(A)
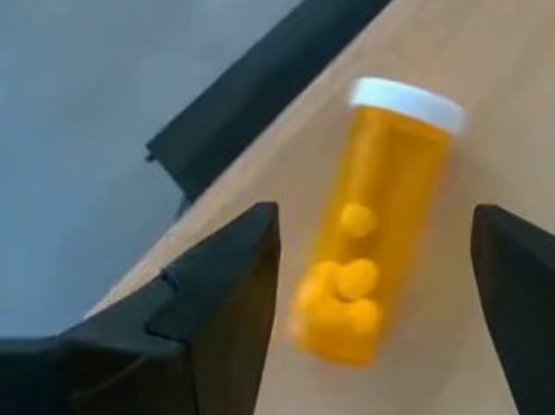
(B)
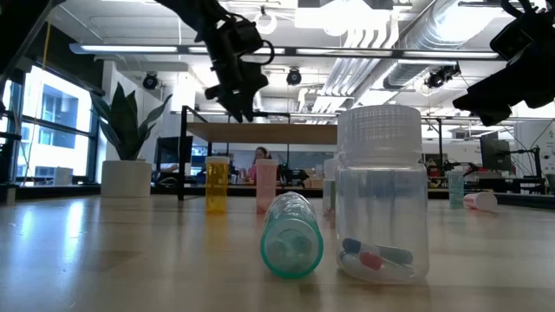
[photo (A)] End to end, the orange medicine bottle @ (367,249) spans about 0.068 m.
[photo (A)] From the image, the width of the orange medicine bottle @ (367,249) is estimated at 0.024 m.
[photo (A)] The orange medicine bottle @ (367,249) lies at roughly 0.133 m from the camera.
